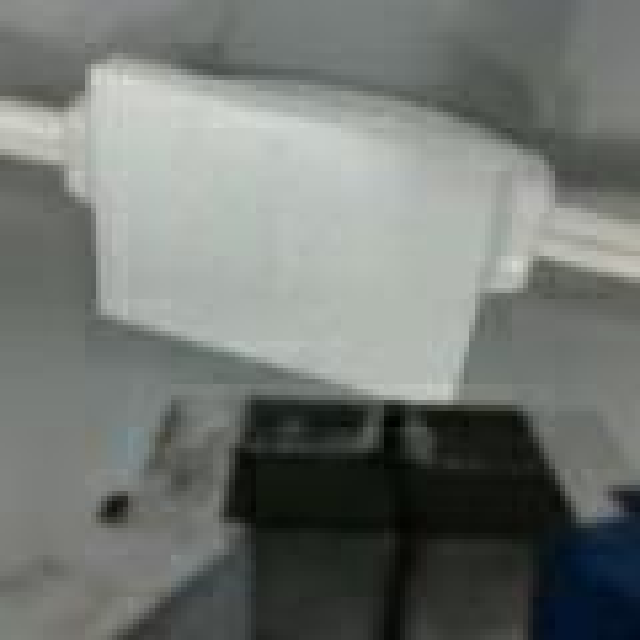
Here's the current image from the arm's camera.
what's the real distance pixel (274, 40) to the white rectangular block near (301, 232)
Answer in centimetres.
2.9 cm
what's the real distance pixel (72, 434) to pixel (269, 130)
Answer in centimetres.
7.7 cm
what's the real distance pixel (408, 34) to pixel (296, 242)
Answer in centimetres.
3.2 cm
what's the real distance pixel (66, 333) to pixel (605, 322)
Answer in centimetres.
8.1 cm
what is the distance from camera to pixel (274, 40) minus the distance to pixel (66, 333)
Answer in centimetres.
-2.6 cm
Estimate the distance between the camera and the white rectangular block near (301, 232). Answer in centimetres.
8.5 cm
